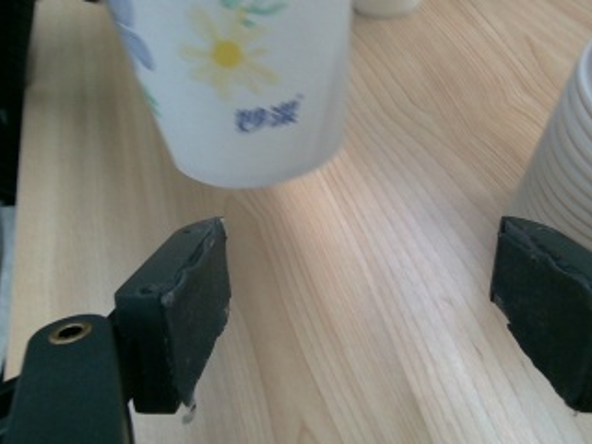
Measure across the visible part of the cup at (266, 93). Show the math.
True size ≈ 5.0 cm
Endpoints: (145, 93), (345, 93)
Apparent size = 345 − 145 = 200 px
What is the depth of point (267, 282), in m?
0.200
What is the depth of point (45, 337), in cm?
6.4
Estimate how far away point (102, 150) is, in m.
0.264
